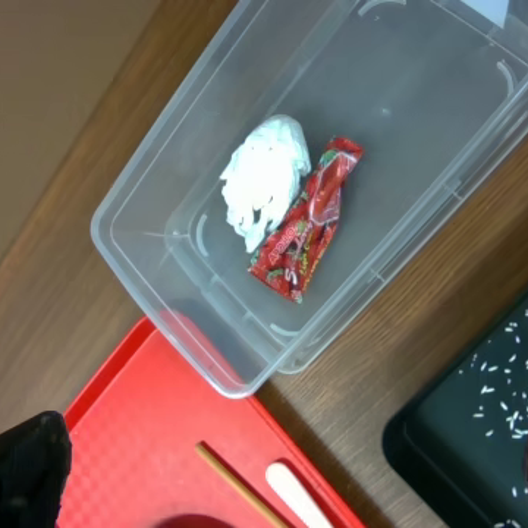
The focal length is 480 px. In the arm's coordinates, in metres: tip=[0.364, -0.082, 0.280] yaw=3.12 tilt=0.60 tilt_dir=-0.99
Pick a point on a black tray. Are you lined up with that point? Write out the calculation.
Black tray: at (458, 464)
Going straight down, the gripper lands at: (434, 329)
Error right in the image ~ 0.017 m
Error up in the image ~ -0.100 m
Image right, in the arm's axes = (cos(yaw), sin(yaw)) = (cos(3.12), sin(3.12)) = (-1.000, 0.022)
Image up, in the arm's axes = (-sin(yaw), cos(yaw)) = (-0.022, -1.000)
Move = error right * image right + error up * image up = 0.017 * (-1.000, 0.022) + (-0.100) * (-0.022, -1.000) = (-0.015, 0.100) m
Goal = tip + move = (0.364, -0.082) + (-0.015, 0.100) = (0.349, 0.018) m
Distance to move = sqrt((-0.015)**2 + 0.100**2) = 0.101 m
Lined up (within 0.02 m)? 0.101 >= 0.02, so no
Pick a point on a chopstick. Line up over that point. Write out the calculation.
Chopstick: at (253, 499)
Going straight down, the gripper lands at: (434, 329)
Error right in the image ~ -0.153 m
Error up in the image ~ -0.152 m
Image right, in the arm's axes = (cos(yaw), sin(yaw)) = (cos(3.12), sin(3.12)) = (-1.000, 0.022)
Image up, in the arm's axes = (-sin(yaw), cos(yaw)) = (-0.022, -1.000)
Move = error right * image right + error up * image up = -0.153 * (-1.000, 0.022) + (-0.152) * (-0.022, -1.000) = (0.156, 0.149) m
Goal = tip + move = (0.364, -0.082) + (0.156, 0.149) = (0.520, 0.067) m
Distance to move = sqrt(0.156**2 + 0.149**2) = 0.216 m
Already lined up (within 0.02 m)? 0.216 >= 0.02, so no
